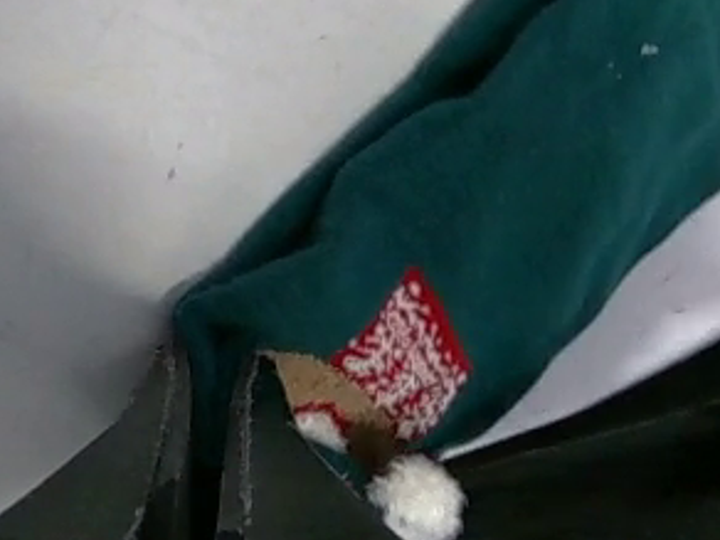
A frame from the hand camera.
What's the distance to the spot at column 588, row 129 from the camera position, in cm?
17.9 cm
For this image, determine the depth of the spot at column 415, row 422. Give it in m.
0.181 m
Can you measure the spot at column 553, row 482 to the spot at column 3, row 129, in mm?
126 mm
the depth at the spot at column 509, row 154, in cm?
17.0 cm
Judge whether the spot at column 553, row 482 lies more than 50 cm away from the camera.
No
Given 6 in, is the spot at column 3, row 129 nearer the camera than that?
Yes
